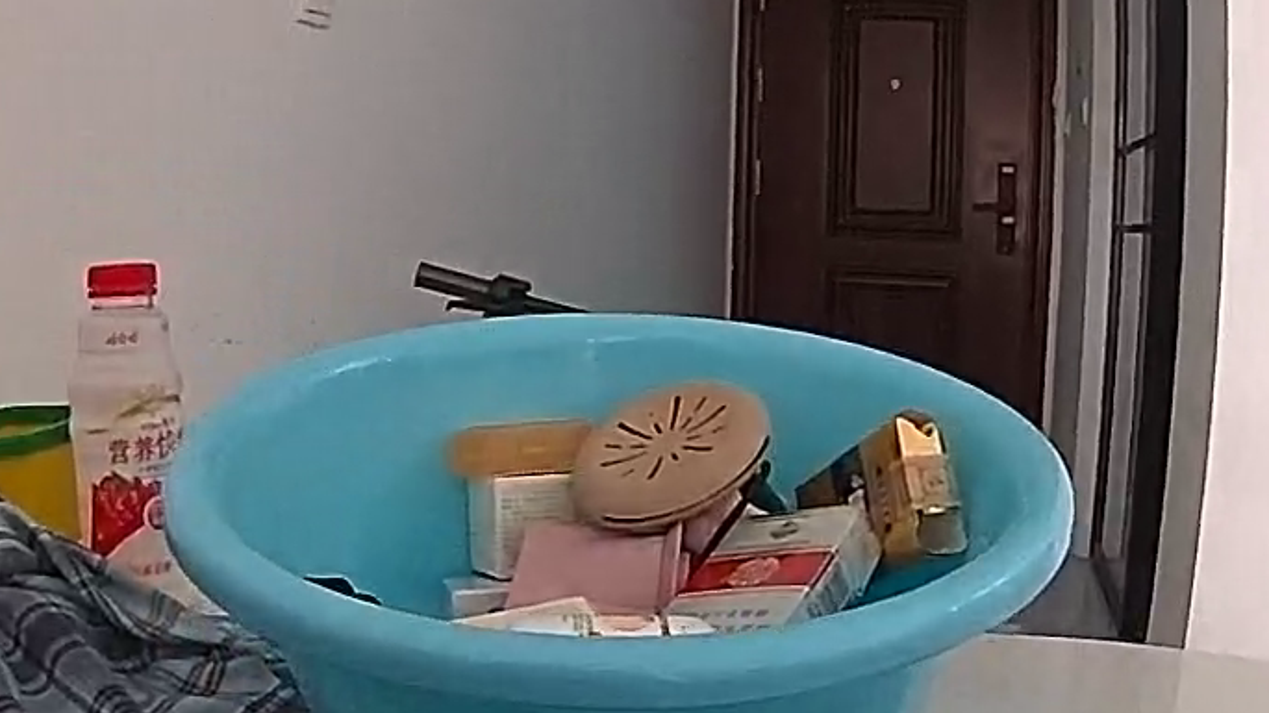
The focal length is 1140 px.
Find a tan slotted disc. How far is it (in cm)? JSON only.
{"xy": [658, 462], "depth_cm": 44.5}
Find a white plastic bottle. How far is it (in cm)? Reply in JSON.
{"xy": [123, 386], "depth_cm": 52.3}
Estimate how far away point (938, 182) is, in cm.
419.4
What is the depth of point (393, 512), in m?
0.47
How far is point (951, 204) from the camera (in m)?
4.20
